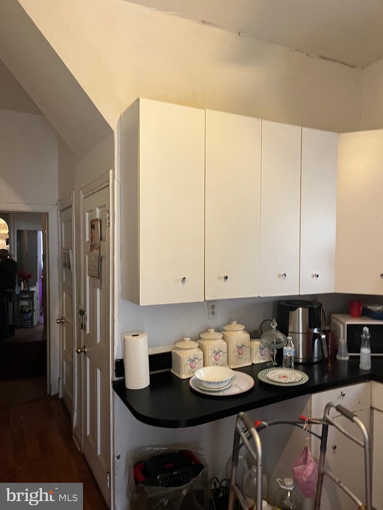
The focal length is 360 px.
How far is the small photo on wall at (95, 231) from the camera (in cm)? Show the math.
Opposite edges: (95, 218), (95, 249)
Actual size ≈ 18.3 cm
Apparent size = 249 − 218 = 31 px
Distance = focal length × actual size / apparent size = 360 × 18.3 / 31 = 212.5 cm
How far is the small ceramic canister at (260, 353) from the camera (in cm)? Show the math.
Opposite edges: (259, 339), (259, 363)
Actual size ≈ 14.6 cm
Apparent size = 363 − 339 = 24 px
Distance = focal length × actual size / apparent size = 360 × 14.6 / 24 = 219.0 cm
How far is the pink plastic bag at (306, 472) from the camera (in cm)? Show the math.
Opposite edges: (305, 445), (305, 497)
Actual size ≈ 23.7 cm
Apparent size = 497 − 445 = 52 px
Distance = focal length × actual size / apparent size = 360 × 23.7 / 52 = 164.1 cm
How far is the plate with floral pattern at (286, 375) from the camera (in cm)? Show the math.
Opposite edges: (257, 377), (308, 377)
Actual size ≈ 26.9 cm
Apparent size = 308 − 257 = 51 px
Distance = focal length × actual size / apparent size = 360 × 26.9 / 51 = 189.9 cm
